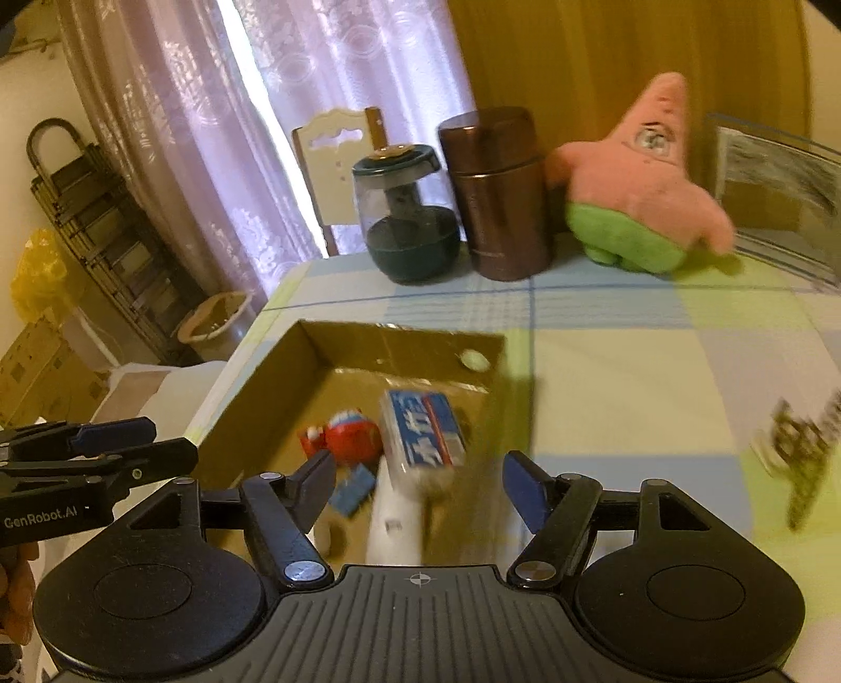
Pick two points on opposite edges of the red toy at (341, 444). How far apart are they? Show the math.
Physical size ≈ 4.1 cm
Opposite edges: (333, 416), (348, 465)
Apparent size = √((348 − 333)² + (465 − 416)²) = 51 px
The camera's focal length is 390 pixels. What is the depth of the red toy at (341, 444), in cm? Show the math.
Depth = focal length × physical size / apparent size = 390 × 4.1 / 51 = 31.4 cm
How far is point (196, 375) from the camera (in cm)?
98.9
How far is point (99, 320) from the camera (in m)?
1.40
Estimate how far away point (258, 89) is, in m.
1.10
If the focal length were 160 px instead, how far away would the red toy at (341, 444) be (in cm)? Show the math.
Depth = focal length × physical size / apparent size = 160 × 4.1 / 51 = 12.9 cm
